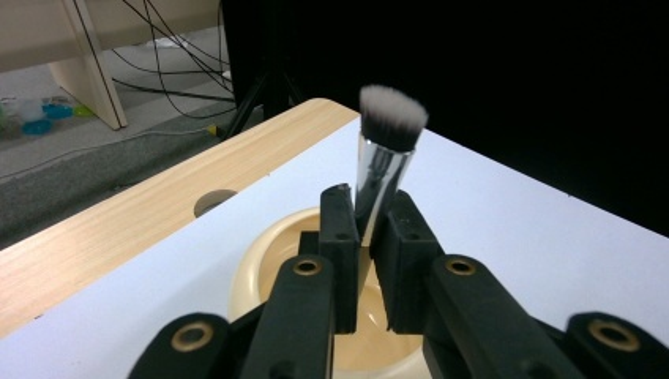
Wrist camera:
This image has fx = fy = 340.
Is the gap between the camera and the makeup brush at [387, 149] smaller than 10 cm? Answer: Yes.
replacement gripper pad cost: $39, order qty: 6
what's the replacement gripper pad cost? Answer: $39
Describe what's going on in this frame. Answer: A black gripper is holding a makeup brush upright, bristles up, above a cream-colored round container. The container sits on a white sheet over a light wood table. Behind it there's a dark backdrop on the right, and cables and grey carpet on the left.
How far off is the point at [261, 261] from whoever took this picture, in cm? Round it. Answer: 15
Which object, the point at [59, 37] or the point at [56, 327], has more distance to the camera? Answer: point at [59, 37]
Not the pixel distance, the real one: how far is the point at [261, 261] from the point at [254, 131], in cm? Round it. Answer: 30
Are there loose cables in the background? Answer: Yes
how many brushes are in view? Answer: One
